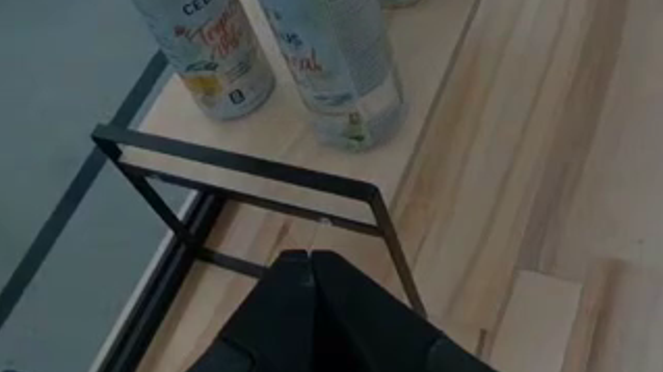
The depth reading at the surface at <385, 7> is 0.46m.
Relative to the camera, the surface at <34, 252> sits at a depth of 1.72m.
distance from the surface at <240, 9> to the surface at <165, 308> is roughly 0.27m
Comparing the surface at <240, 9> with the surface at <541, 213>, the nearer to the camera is the surface at <240, 9>.
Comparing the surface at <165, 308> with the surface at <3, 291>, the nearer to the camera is the surface at <165, 308>.
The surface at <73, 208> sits 1.77m from the camera.
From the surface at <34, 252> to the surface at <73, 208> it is 0.15m.
